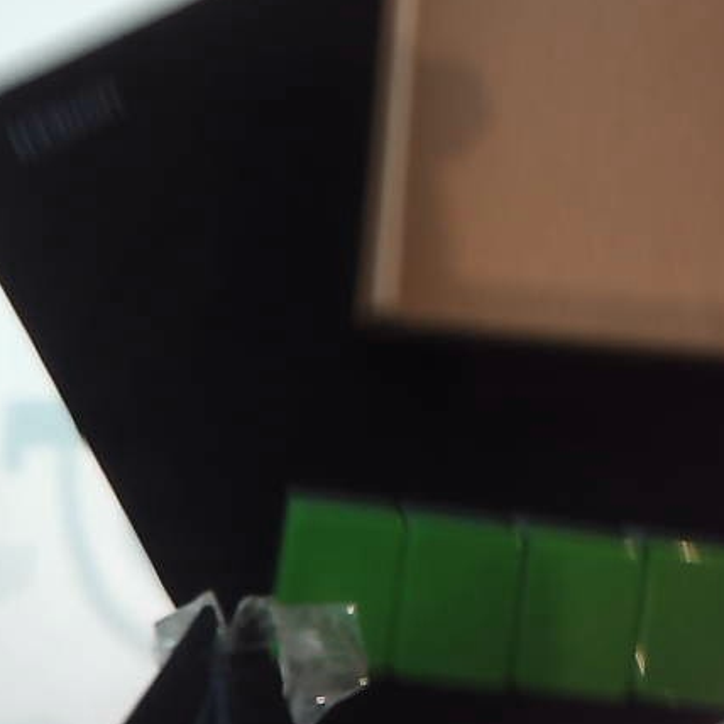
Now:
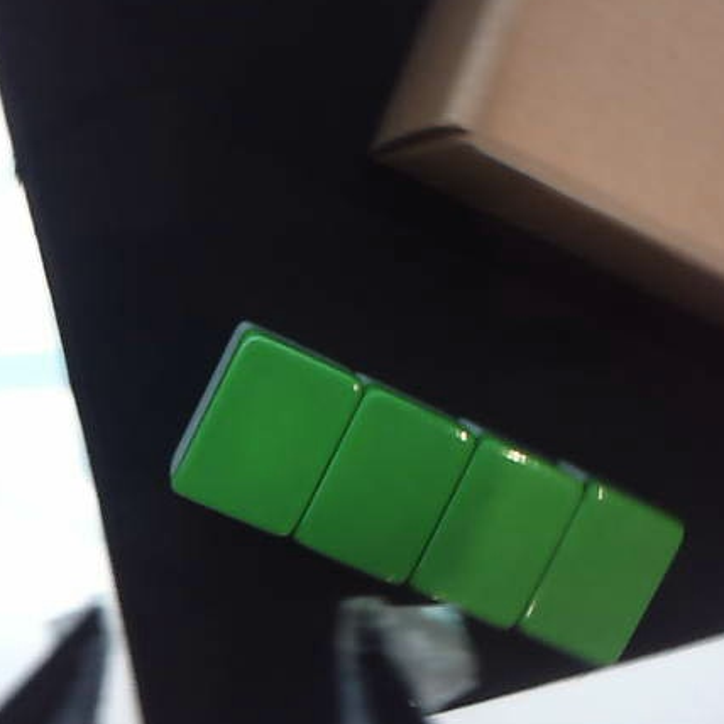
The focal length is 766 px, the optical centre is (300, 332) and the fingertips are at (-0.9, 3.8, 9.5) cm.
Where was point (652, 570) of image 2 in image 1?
out of view
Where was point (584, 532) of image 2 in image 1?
[661, 594]
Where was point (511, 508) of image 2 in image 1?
[581, 593]
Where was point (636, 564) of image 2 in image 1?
out of view
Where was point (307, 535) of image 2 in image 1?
[404, 665]
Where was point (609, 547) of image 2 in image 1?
[691, 600]
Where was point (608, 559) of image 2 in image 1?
[694, 611]
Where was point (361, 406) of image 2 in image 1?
[409, 547]
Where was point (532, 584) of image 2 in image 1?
[627, 652]
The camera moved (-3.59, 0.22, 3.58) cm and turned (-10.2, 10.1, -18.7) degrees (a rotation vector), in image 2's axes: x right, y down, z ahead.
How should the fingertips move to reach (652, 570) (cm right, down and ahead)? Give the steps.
Match in image 1: out of view, so can't triangulate
Depth ≈ 20.7 cm
Right of the camera = (x − centre x) × depth ÷ focal length = (652 − 300) × 20.7 ÷ 766 = 9.5 cm
Down from the camera = (y − centre y) × depth ÷ focal length = (570 − 332) × 20.7 ÷ 766 = 6.4 cm
Offset = (right, down, depth) − fingertips = (9.5, 6.4, 20.7) − (-0.9, 3.8, 9.5) = (10.4, 2.6, 11.2) cm
If I closed now, would that point be between the fingertips? no
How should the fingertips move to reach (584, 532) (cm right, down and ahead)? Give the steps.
Match in image 1: (661, 594)
Lens distortion: small
Without the rotation = (661, 594) rotated by (10.2, -10.1, 18.7) degrees = (426, 511)
Parallax in x = 426 − 584 = -158 px
Pixels from centre = 426 − 300 = 126 px
Depth = (focal length × move right − pixels from centre × move ahead) ÷ parallax = (766 × (-3.59) − 126 × 3.58) ÷ (-158) = (-2749.94 − 451.08) ÷ (-158) = -3201.02 ÷ (-158) = 20.3 cm
Right of the camera = (x − centre x) × depth ÷ focal length = (584 − 300) × 20.3 ÷ 766 = 7.5 cm
Down from the camera = (y − centre y) × depth ÷ focal length = (532 − 332) × 20.3 ÷ 766 = 5.3 cm
Offset = (right, down, depth) − fingertips = (7.5, 5.3, 20.3) − (-0.9, 3.8, 9.5) = (8.4, 1.5, 10.8) cm
If I closed now, would that point be between the fingertips? no
